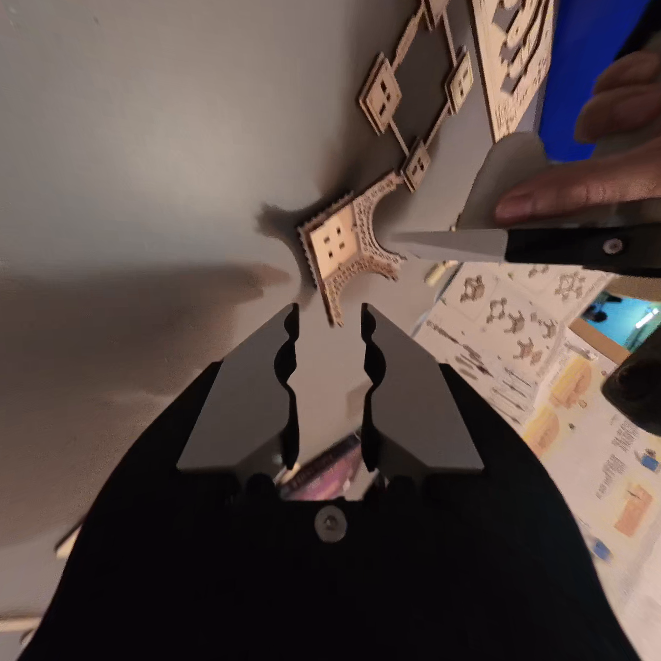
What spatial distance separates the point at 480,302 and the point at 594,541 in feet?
1.02

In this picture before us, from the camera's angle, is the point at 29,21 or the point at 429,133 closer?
the point at 29,21

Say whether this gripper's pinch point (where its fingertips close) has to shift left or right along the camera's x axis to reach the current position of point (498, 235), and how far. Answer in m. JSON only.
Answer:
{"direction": "right", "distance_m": 0.080}

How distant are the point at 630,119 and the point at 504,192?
48mm

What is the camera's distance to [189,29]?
9.1cm

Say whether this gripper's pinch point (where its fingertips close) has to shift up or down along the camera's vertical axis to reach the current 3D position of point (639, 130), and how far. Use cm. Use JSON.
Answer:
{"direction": "up", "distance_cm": 6.9}

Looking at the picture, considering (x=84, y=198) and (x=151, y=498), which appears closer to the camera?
(x=151, y=498)

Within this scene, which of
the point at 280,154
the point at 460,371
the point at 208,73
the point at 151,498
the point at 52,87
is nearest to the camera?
the point at 151,498

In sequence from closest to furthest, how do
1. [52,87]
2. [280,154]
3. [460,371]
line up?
1. [52,87]
2. [280,154]
3. [460,371]

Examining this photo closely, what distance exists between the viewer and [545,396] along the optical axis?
0.36 meters

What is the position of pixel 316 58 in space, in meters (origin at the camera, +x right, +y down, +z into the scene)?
(-0.006, -0.120, 0.123)

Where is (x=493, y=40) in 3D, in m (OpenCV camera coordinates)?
(0.113, -0.202, 0.193)

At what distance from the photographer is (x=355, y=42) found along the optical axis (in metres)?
0.13

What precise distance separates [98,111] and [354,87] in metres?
0.12

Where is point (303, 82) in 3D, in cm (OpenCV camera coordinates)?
(-1.2, -11.0, 12.3)

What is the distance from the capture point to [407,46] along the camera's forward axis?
0.486ft

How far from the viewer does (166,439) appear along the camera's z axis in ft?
0.22

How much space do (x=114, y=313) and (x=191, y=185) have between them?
6.1 centimetres

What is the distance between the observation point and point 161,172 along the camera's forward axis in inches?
4.07

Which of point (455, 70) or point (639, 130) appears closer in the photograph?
point (639, 130)

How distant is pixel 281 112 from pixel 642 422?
0.757 feet

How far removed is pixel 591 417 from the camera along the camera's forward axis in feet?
1.17

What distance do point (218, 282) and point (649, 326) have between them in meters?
6.52

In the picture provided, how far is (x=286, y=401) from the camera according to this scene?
0.08 meters

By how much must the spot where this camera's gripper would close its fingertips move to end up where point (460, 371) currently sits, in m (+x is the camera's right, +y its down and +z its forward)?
(0.161, 0.065, 0.190)

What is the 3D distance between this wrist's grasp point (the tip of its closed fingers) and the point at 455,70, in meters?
0.17

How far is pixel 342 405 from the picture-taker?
0.999 feet
